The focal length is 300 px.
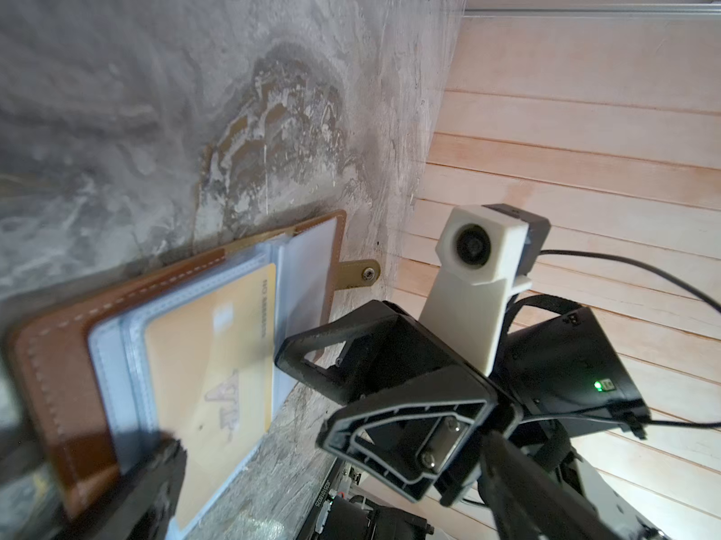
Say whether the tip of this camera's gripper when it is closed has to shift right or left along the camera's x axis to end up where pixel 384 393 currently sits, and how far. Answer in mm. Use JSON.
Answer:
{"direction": "right", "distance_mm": 20}

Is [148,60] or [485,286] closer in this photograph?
[148,60]

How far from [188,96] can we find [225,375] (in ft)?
0.28

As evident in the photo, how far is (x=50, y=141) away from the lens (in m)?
0.05

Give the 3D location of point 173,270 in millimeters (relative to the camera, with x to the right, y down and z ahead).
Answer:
(-54, 0, 82)

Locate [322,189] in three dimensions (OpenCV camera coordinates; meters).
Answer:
(-0.023, -0.043, 0.174)

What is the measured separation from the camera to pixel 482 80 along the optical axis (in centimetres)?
59.8

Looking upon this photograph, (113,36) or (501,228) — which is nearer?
(113,36)

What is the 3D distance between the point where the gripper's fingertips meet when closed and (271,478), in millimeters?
157

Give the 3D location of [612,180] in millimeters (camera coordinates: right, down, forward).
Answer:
(427, -143, 571)

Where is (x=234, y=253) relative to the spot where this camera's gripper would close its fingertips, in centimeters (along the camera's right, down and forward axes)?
(-3.5, -5.9, 1.2)

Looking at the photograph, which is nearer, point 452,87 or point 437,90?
point 437,90

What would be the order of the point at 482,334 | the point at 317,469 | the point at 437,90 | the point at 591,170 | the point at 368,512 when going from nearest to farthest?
the point at 482,334
the point at 317,469
the point at 368,512
the point at 437,90
the point at 591,170

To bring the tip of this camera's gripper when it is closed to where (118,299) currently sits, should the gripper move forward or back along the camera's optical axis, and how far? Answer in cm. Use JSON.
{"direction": "back", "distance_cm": 2.5}

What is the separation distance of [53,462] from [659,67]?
2.597 ft

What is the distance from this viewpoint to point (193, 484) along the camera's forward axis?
103 mm

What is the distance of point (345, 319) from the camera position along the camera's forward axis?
0.17 metres

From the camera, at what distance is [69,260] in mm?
59

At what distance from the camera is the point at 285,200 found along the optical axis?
5.44 inches

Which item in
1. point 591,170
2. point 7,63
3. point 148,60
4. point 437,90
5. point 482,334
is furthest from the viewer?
point 591,170

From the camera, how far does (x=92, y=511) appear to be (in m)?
0.06

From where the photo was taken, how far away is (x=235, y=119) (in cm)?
9.7

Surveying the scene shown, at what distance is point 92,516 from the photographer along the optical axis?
0.06m

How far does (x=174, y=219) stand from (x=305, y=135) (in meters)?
0.08

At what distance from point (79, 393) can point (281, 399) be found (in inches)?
4.54

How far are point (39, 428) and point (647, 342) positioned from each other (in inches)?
30.83

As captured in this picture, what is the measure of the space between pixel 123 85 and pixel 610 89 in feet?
2.35
